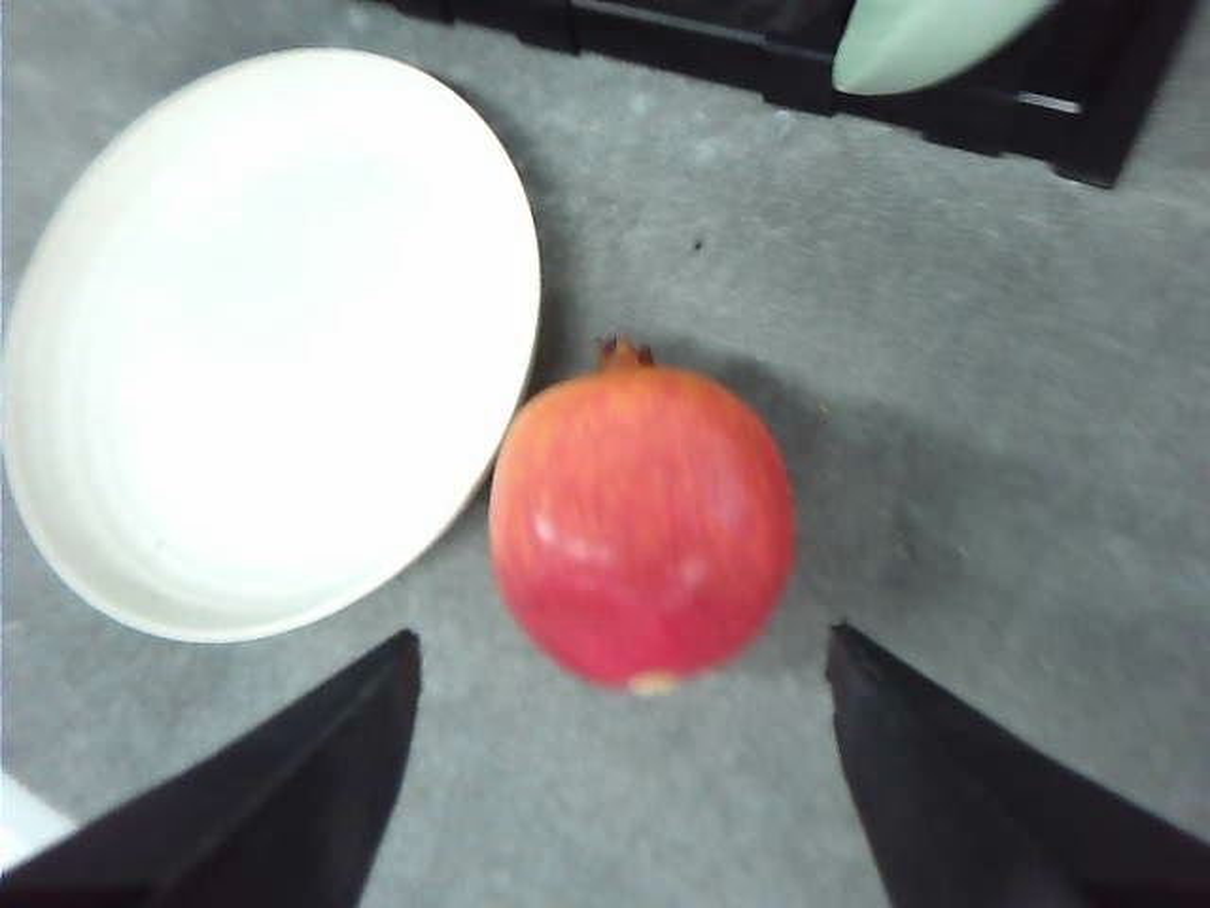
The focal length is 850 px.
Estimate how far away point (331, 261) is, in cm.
30.8
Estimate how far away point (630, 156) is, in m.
0.286
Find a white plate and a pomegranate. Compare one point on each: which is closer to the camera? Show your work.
White plate: at (275, 316), depth ≈ 30.8 cm
Pomegranate: at (639, 521), depth ≈ 18.5 cm
Compare the depths: 18.5 < 30.8
Closer: pomegranate
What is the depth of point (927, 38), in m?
0.171
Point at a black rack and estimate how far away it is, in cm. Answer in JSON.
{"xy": [1065, 95], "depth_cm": 23.1}
